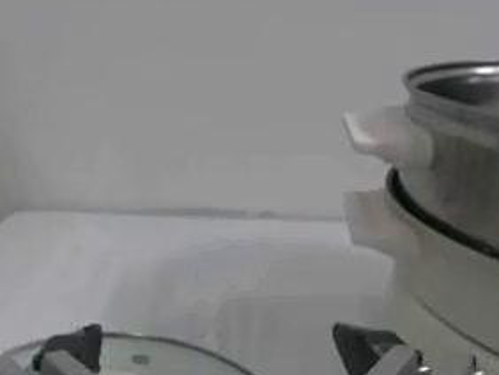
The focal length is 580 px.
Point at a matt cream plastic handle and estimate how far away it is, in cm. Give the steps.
Position in the image: (386, 137)
Edges: (349, 137), (430, 137)
Apparent size = 430 - 349 = 81 px
Physical size ≈ 4.6 cm
Depth = focal length · physical size / apparent size = 580 · 4.6 / 81 = 32.9 cm
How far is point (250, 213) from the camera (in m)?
0.73
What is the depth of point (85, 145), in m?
0.72
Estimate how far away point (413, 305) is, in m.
0.36
